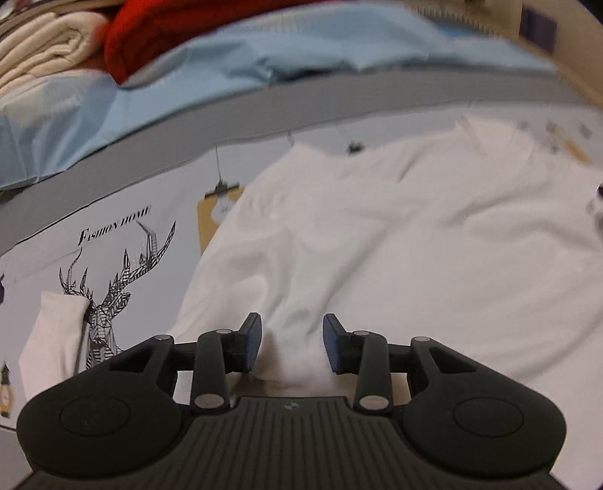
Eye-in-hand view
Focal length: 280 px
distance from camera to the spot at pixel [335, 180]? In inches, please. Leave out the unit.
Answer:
8.9
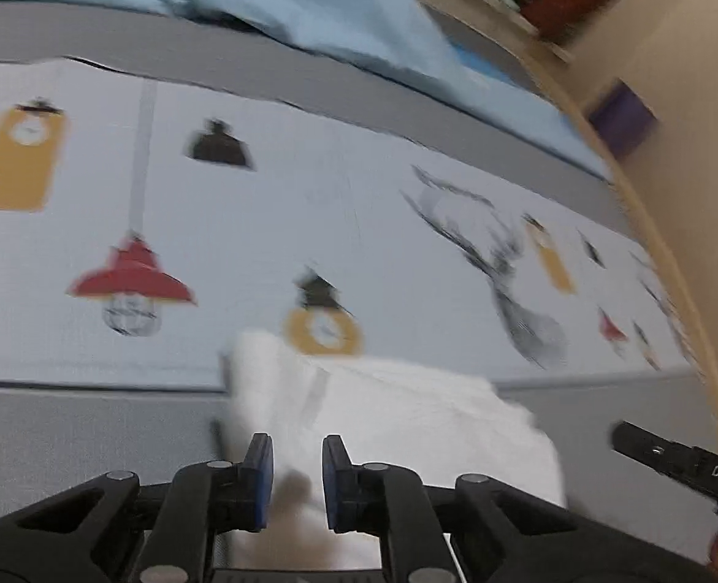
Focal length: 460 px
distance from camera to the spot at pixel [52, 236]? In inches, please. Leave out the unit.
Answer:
9.4
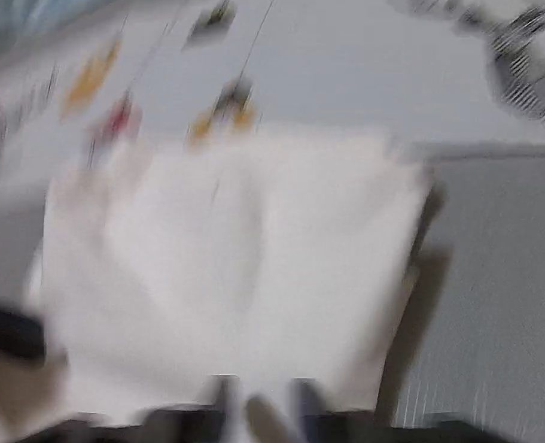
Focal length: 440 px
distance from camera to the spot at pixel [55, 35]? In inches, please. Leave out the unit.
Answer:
28.0
